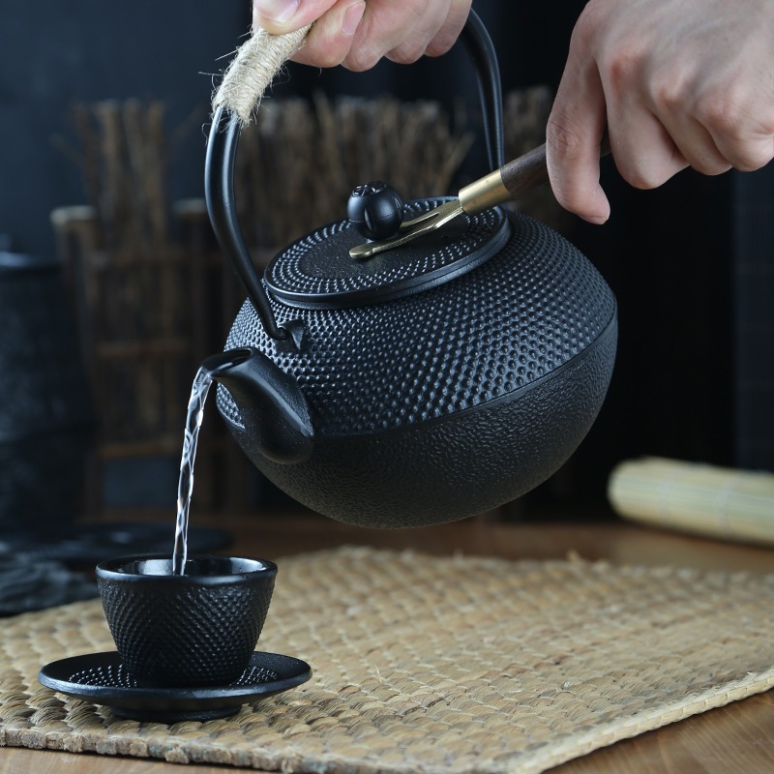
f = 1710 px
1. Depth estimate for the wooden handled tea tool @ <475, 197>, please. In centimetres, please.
71.2 centimetres, roughly.
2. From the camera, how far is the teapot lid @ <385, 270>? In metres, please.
0.701 metres.
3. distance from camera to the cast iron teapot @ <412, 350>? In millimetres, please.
681 millimetres or so.
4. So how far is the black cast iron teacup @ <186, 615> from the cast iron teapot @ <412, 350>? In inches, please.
That's roughly 5.4 inches.
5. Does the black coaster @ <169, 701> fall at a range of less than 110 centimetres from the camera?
yes
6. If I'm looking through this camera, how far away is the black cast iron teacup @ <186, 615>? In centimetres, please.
67.9 centimetres, roughly.
